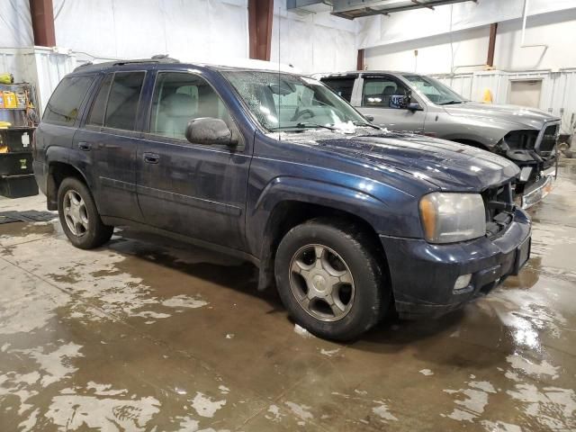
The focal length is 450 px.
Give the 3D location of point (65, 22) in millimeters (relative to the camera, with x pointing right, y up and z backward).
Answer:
(-4787, 4168, -9750)

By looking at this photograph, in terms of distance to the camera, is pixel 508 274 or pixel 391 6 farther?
pixel 391 6

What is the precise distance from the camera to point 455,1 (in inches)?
523

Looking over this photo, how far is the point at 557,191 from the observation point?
7980 mm

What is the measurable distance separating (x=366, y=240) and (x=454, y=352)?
2.92ft

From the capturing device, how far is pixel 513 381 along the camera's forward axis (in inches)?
96.2

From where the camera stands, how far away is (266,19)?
13047 mm

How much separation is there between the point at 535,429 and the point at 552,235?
12.3 feet

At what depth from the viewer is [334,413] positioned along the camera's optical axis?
2166 mm

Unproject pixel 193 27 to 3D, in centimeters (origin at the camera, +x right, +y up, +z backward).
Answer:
(-251, 504, -1212)

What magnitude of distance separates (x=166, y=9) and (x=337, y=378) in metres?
11.4

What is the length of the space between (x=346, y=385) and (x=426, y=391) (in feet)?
1.36

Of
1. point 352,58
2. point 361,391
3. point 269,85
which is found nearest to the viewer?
point 361,391

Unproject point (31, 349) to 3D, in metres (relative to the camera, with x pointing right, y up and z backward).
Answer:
(-1.54, -0.80, -2.73)

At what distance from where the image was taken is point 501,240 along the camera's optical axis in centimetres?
266

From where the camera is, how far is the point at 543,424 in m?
2.11

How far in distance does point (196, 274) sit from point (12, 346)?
1516 mm

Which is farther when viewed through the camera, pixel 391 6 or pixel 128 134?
pixel 391 6

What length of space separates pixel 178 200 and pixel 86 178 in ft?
4.21

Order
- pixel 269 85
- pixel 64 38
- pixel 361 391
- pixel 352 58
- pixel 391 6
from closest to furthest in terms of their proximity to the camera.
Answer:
pixel 361 391
pixel 269 85
pixel 64 38
pixel 391 6
pixel 352 58

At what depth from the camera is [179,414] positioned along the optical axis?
7.09 ft

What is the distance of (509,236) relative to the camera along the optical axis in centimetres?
276

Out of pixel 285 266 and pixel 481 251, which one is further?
pixel 285 266
